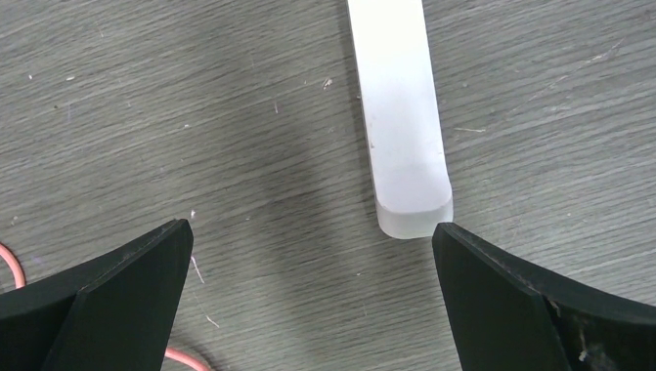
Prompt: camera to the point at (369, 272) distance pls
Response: roughly 18.9 centimeters

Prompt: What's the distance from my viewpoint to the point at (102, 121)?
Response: roughly 20.0 centimeters

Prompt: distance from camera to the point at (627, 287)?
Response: roughly 17.9 centimeters

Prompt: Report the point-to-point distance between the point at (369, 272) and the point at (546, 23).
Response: roughly 13.1 centimeters

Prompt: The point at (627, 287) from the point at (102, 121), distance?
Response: roughly 24.6 centimeters

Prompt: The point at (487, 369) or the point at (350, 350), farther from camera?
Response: the point at (350, 350)

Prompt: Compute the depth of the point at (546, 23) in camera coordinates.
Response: roughly 18.0 centimeters

